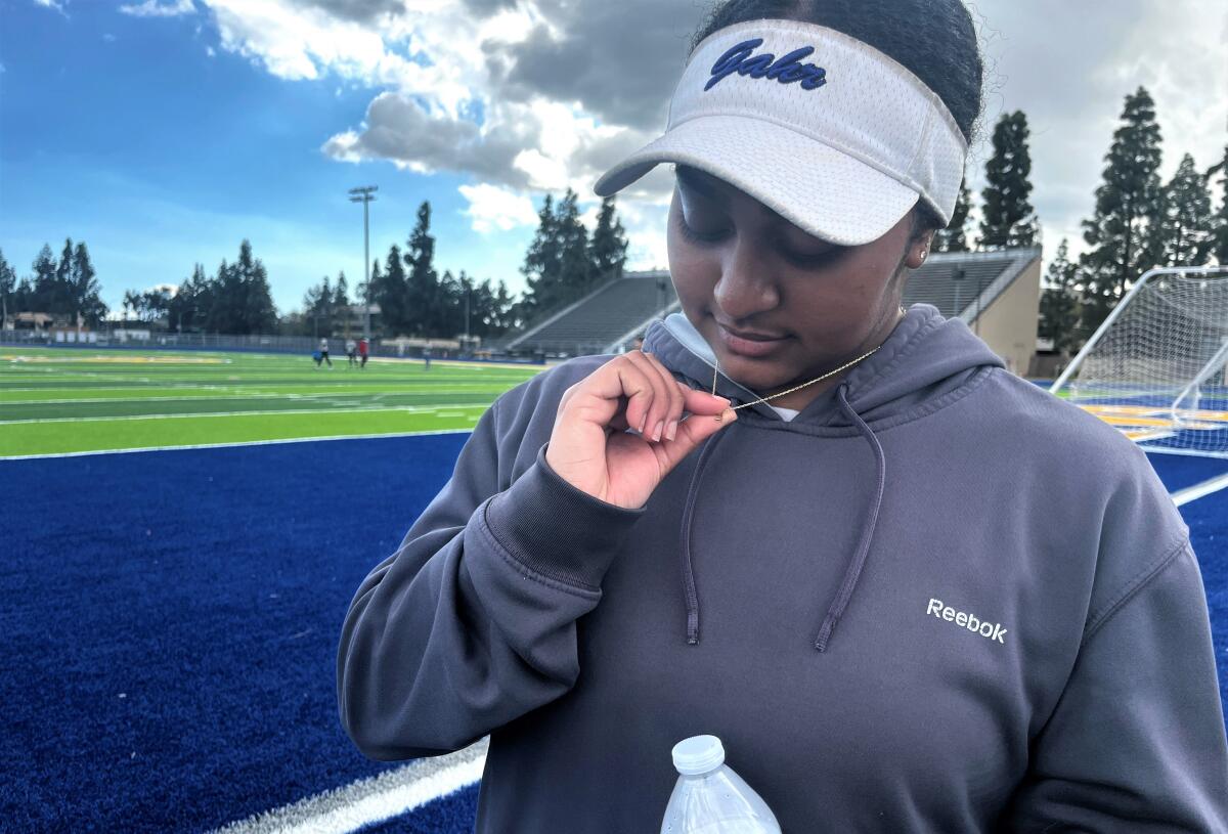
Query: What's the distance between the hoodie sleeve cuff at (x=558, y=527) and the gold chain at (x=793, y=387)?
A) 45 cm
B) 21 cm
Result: B)
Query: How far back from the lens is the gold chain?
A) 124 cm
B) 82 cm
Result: B)
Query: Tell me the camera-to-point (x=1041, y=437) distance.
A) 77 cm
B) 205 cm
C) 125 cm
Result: A)
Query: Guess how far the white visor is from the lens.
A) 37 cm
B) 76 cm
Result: B)
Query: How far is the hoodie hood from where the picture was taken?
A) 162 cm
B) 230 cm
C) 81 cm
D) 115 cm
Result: C)
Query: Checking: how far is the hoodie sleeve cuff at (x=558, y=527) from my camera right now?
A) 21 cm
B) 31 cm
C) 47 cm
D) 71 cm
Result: D)
